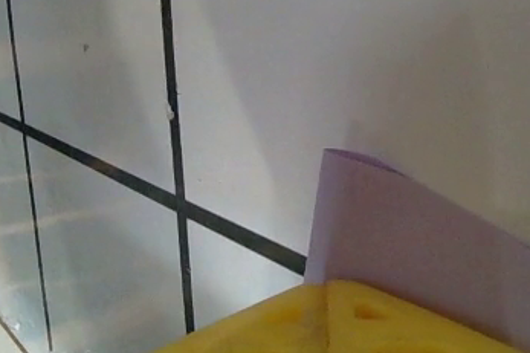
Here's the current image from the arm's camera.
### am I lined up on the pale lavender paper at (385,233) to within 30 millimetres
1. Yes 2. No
1.

